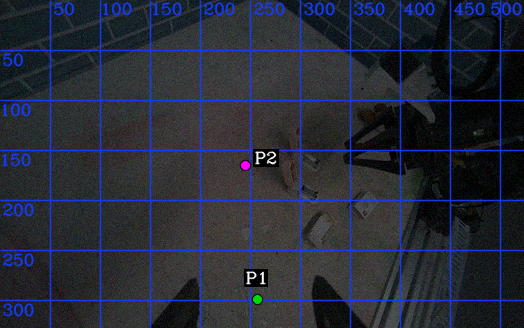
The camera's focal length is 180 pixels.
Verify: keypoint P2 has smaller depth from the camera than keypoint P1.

No.

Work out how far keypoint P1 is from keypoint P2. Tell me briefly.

218 millimeters or so.

